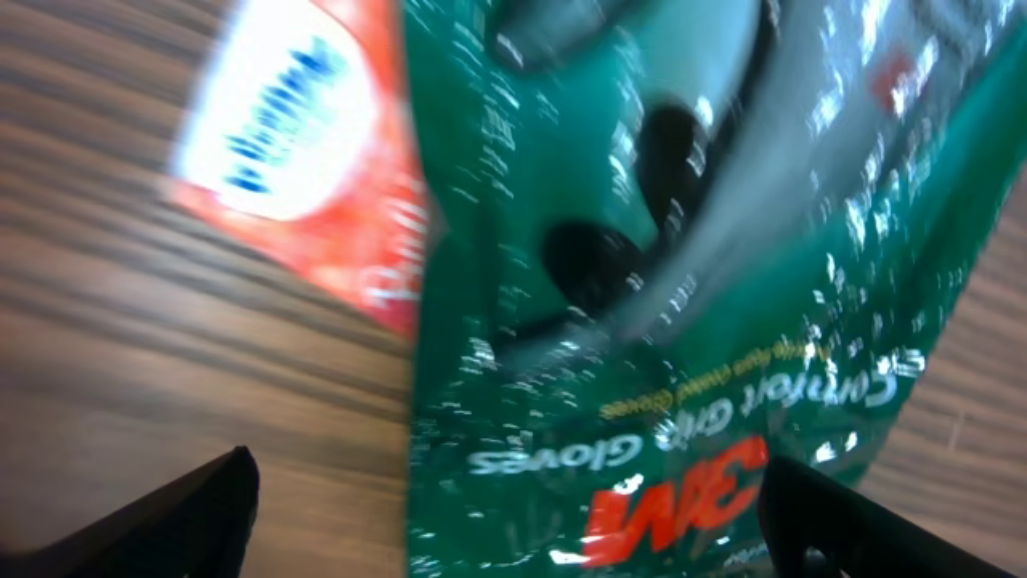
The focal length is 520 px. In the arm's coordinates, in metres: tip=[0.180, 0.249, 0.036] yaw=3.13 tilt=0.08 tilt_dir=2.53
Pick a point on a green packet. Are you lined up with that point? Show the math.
Green packet: pixel (722, 167)
Going straight down, the gripper lands at: (497, 340)
Error right in the picture ≈ 0.052 m
Error up in the picture ≈ 0.045 m
Picture right, in the arm's axes = (cos(yaw), sin(yaw)) = (cos(3.13), sin(3.13)) = (-1.000, 0.012)
Picture up, in the arm's axes = (-sin(yaw), cos(yaw)) = (-0.012, -1.000)
Move = error right · picture right + error up · picture up = 0.052 · (-1.000, 0.012) + 0.045 · (-0.012, -1.000) = (-0.053, -0.044) m
Goal = tip + move = (0.180, 0.249) + (-0.053, -0.044) = (0.127, 0.205) m
Distance to move = √((-0.053)² + (-0.044)²) = 0.069 m
Lined up (within 0.02 m)? 0.069 ≥ 0.02, so no
